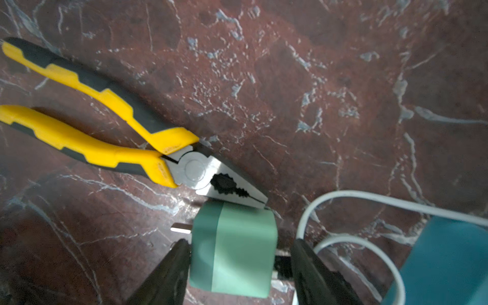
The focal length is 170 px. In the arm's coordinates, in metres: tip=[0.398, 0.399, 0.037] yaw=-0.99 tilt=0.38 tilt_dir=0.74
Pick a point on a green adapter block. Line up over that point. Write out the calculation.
Green adapter block: at (234, 231)
Spot straight below the gripper: (240, 247)
Gap right in the image ≈ -0.003 m
Gap up in the image ≈ 0.012 m
Image right, in the arm's axes = (cos(yaw), sin(yaw)) = (cos(-0.99), sin(-0.99)) = (0.549, -0.836)
Image up, in the arm's axes = (-sin(yaw), cos(yaw)) = (0.836, 0.549)
Move = gap right × image right + gap up × image up = -0.003 × (0.549, -0.836) + 0.012 × (0.836, 0.549) = (0.008, 0.009) m
Goal = tip + move = (0.398, 0.399) + (0.008, 0.009) = (0.406, 0.408) m
Distance to move = √(0.008² + 0.009²) = 0.012 m
Lined up to begin with (within 0.02 m)? 0.012 < 0.02, so yes
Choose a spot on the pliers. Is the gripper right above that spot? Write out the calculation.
Pliers: at (182, 163)
Spot straight below the gripper: (240, 247)
Gap right in the image ≈ -0.035 m
Gap up in the image ≈ 0.043 m
Image right, in the arm's axes = (cos(yaw), sin(yaw)) = (cos(-0.99), sin(-0.99)) = (0.549, -0.836)
Image up, in the arm's axes = (-sin(yaw), cos(yaw)) = (0.836, 0.549)
Move = gap right × image right + gap up × image up = -0.035 × (0.549, -0.836) + 0.043 × (0.836, 0.549) = (0.017, 0.053) m
Goal = tip + move = (0.398, 0.399) + (0.017, 0.053) = (0.415, 0.452) m
Distance to move = √(0.017² + 0.053²) = 0.056 m
Lined up (within 0.02 m)? 0.056 ≥ 0.02, so no
